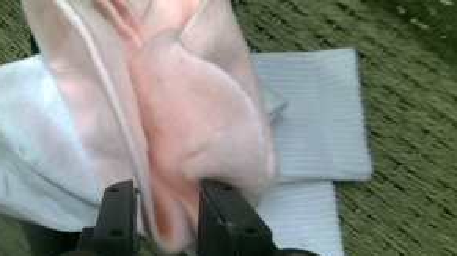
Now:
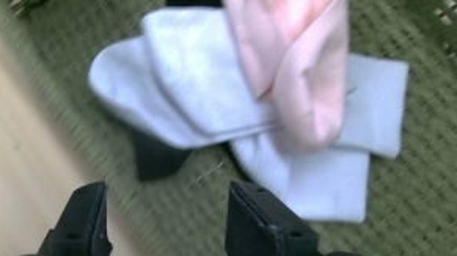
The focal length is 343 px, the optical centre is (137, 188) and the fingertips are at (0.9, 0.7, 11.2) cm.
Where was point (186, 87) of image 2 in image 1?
[55, 159]
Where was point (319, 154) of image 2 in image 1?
[268, 197]
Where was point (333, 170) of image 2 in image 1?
[290, 213]
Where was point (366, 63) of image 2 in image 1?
[298, 61]
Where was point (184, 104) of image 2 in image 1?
[60, 180]
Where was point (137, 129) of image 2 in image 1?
[20, 219]
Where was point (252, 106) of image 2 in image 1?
[148, 161]
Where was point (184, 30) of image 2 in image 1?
[36, 85]
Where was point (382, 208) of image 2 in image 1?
[369, 246]
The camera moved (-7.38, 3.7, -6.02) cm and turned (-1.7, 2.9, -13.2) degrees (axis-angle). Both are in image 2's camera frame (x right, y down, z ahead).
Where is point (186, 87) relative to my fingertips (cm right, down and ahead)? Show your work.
In image 1: (55, 159)
Lens distortion: small
Corrected for the turn = (55, 159) rotated by (1.7, -2.9, 13.2) degrees = (46, 128)
Shift in x = 46 - 186 = -140 px
Pixels from centre = 46 - 137 = -91 px
Depth = (focal length × move right - pixels from centre × move ahead) / shift = (343 × (-7.38) - (-91) × (-6.02)) / (-140) = (-2531.34 - 547.82) / (-140) = -3079.16 / (-140) = 22.0 cm
Right of the camera = (x - centre x) × depth / focal length = (186 - 137) × 22.0 / 343 = 3.1 cm
Down from the camera = (y - centre y) × depth / focal length = (87 - 188) × 22.0 / 343 = -6.5 cm
Offset = (right, down, depth) - fingertips = (3.1, -6.5, 22.0) - (0.9, 0.7, 11.2) = (2.2, -7.2, 10.8) cm
Would the fingertips close on that exact spot? no
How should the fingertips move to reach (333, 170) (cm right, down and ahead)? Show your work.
In image 1: (290, 213)
Lens distortion: small
Corrected for the turn = (290, 213) rotated by (1.7, -2.9, 13.2) degrees = (261, 234)
Shift in x = 261 - 333 = -72 px
Pixels from centre = 261 - 137 = 124 px
Depth = (focal length × move right - pixels from centre × move ahead) / shift = (343 × (-7.38) - 124 × (-6.02)) / (-72) = (-2531.34 - (-746.48)) / (-72) = -1784.86 / (-72) = 24.8 cm
Right of the camera ≈ 14.4 cm
Down from the camera ≈ -1.3 cm
Offset = (right, down, depth) - fingertips = (14.4, -1.3, 24.8) - (0.9, 0.7, 11.2) = (13.5, -2.0, 13.6) cm
Would the fingertips close on that exact spot? no
